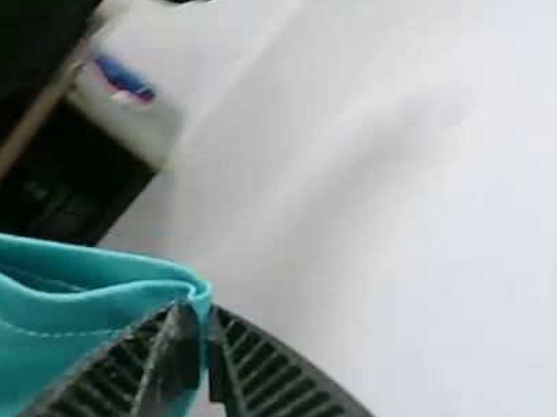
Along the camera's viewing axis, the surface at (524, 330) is 65.3cm out.
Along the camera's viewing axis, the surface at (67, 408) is 9.7cm out.
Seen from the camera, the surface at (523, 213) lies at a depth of 73.4cm.
